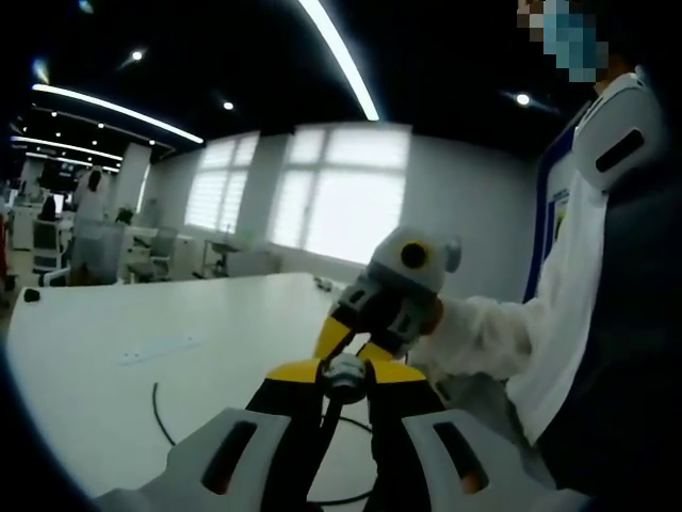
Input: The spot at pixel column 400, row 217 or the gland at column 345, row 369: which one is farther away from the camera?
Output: the spot at pixel column 400, row 217
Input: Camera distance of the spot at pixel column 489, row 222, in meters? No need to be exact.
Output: approximately 2.01 m
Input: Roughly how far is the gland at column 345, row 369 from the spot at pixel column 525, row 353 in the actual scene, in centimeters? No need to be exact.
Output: approximately 30 cm
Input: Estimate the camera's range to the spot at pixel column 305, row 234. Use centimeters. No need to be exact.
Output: approximately 272 cm
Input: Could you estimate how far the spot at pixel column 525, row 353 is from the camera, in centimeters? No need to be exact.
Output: approximately 22 cm
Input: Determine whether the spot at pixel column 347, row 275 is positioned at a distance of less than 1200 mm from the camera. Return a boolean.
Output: false
